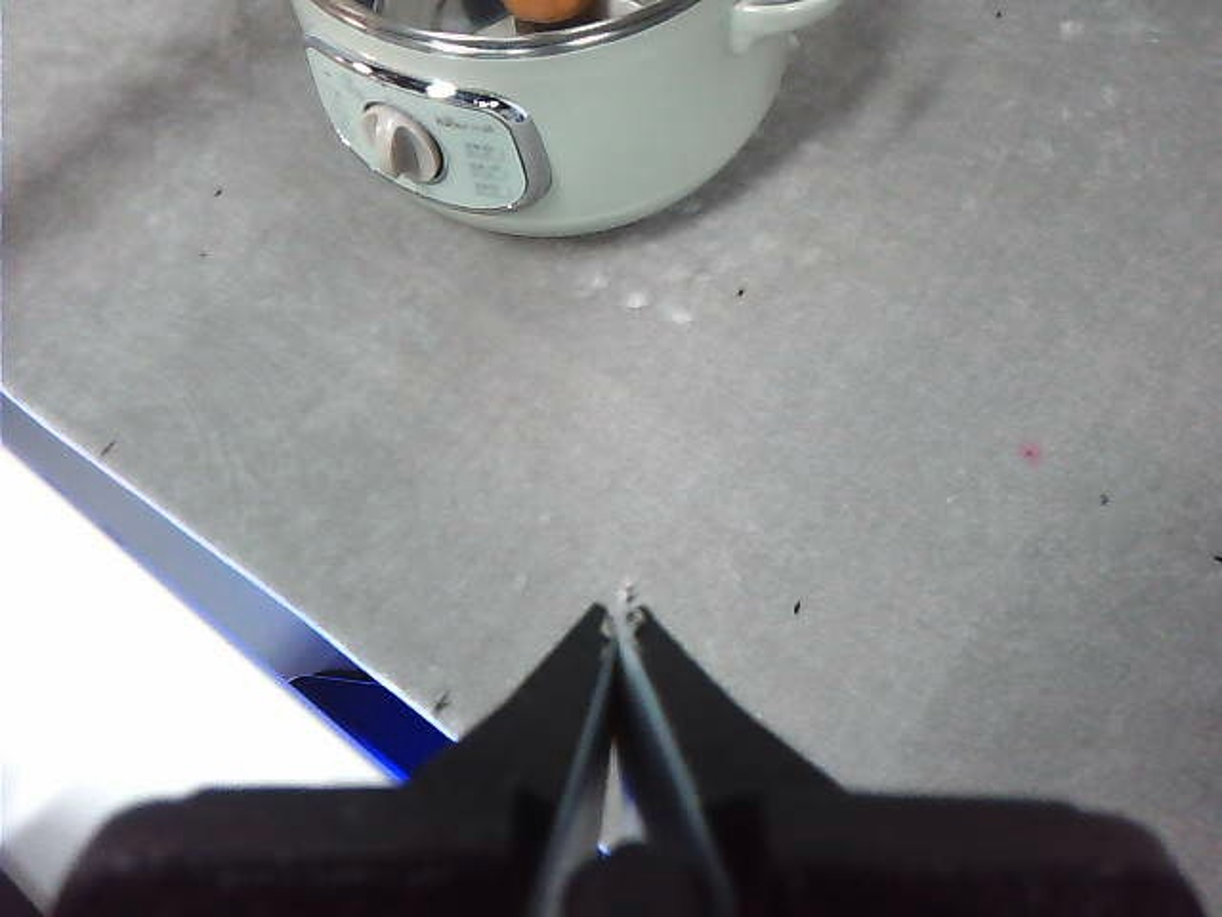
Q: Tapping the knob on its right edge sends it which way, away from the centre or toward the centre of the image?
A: away from the centre
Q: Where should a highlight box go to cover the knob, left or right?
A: left
